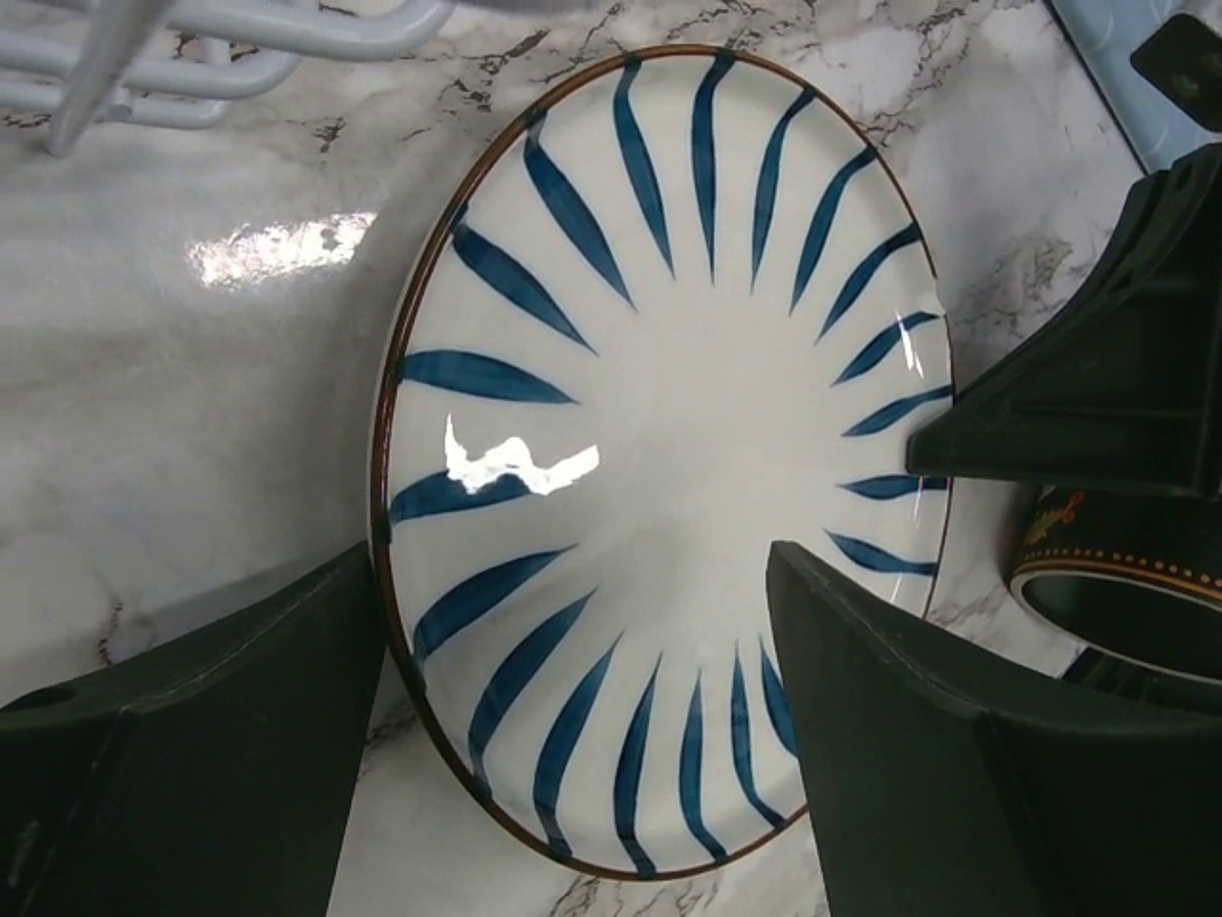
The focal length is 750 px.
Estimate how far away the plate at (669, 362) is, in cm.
18.1
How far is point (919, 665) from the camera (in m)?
0.09
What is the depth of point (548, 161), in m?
0.16
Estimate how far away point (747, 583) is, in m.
0.21
